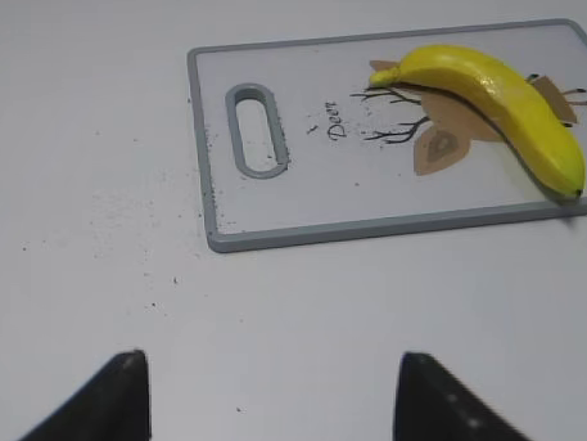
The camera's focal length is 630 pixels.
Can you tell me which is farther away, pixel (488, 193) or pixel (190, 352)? pixel (488, 193)
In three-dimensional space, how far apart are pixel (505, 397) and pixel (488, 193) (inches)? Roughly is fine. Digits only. 6
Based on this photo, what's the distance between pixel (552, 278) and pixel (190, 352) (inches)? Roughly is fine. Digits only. 9
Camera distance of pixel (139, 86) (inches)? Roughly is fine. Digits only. 21
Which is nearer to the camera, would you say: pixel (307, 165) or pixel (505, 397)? pixel (505, 397)
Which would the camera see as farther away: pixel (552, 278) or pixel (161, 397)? pixel (552, 278)
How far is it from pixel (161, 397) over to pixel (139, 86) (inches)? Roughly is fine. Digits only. 11
